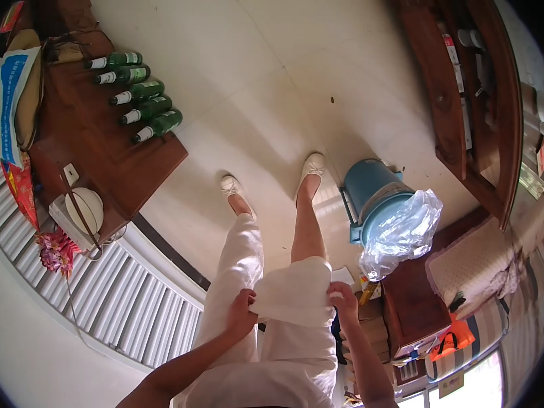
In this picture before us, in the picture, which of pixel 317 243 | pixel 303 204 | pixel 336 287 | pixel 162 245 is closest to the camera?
pixel 336 287

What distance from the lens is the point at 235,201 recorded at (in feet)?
2.774

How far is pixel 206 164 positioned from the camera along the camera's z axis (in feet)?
2.737

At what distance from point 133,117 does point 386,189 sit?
78.7 centimetres

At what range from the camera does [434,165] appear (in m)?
0.755

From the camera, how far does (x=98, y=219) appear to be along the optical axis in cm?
36.2

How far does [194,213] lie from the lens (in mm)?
1121

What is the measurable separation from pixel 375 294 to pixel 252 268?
0.931 meters

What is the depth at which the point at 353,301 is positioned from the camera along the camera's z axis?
424mm

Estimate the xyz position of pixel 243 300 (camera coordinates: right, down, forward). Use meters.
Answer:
(-0.064, 0.226, 0.449)

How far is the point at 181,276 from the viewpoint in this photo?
1.056 metres

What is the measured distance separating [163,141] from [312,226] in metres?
0.605

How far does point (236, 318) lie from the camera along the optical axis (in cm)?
41.7

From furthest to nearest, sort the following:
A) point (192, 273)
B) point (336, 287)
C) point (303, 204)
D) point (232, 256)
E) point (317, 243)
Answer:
point (192, 273) > point (303, 204) > point (232, 256) > point (317, 243) > point (336, 287)

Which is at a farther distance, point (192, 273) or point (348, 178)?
point (192, 273)

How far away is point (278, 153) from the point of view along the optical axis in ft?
2.567

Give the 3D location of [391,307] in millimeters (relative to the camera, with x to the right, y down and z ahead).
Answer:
(607, 515, 831)

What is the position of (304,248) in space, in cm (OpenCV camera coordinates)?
(9.6, 13.2, 60.7)

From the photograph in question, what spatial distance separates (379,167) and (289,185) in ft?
1.224

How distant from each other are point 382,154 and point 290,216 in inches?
19.38

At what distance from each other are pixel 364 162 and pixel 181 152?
0.730m

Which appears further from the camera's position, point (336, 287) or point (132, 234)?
point (132, 234)

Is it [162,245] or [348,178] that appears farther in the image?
[162,245]
